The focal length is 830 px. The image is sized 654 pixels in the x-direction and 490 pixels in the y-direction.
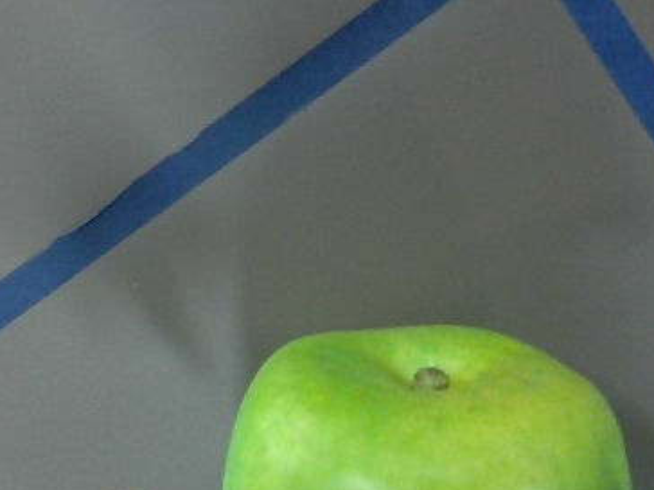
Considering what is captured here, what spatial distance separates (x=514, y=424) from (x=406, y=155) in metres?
0.075

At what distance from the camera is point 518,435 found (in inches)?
5.54

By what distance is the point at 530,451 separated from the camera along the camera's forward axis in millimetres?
139

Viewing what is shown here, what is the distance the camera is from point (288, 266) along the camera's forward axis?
0.661ft

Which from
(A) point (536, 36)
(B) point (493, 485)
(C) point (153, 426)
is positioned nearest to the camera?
(B) point (493, 485)

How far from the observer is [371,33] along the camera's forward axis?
0.625 feet

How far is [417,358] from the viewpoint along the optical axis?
0.166 meters

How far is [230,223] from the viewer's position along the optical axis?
20.0cm

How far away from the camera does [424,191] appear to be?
7.72 inches

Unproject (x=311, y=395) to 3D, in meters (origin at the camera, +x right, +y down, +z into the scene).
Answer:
(-0.003, 0.027, 0.150)

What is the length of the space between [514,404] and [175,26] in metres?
0.114

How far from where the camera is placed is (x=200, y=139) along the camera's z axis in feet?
0.647

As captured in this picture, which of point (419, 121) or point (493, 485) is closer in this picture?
point (493, 485)

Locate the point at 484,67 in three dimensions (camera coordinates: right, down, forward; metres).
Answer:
(0.036, -0.041, 0.190)

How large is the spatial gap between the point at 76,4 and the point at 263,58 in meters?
0.045

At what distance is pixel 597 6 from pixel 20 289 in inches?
6.00

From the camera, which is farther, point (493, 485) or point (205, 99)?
point (205, 99)

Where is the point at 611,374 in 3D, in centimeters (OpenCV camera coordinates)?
(6.9, 3.1, 20.1)

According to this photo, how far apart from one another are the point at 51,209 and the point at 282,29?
0.232 ft

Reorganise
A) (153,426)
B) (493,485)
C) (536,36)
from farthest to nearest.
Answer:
(153,426) > (536,36) > (493,485)

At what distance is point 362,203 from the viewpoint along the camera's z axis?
19.8 cm

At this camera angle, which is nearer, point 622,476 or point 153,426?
point 622,476
